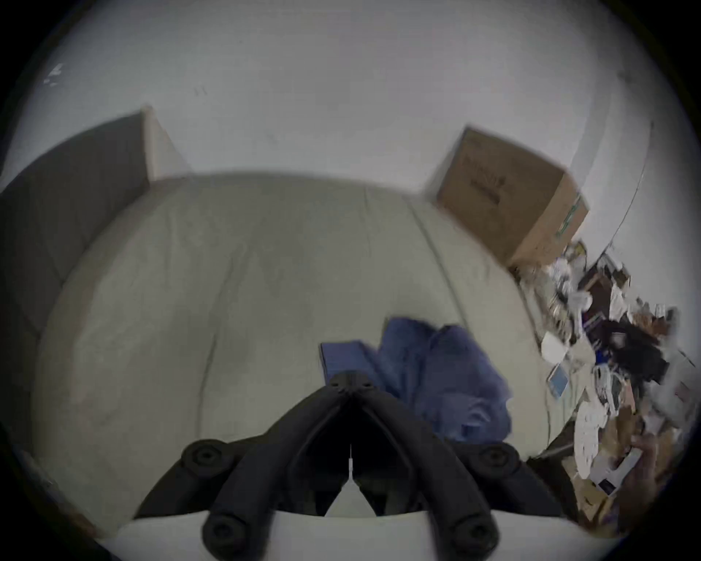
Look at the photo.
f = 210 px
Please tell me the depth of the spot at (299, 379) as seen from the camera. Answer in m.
approx. 0.256 m
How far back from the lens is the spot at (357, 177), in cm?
approx. 90.6 cm
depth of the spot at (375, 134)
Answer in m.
approx. 0.766 m
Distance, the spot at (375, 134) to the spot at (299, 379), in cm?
approx. 94.8 cm
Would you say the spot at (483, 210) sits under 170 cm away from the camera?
yes
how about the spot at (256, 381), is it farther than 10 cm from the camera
yes
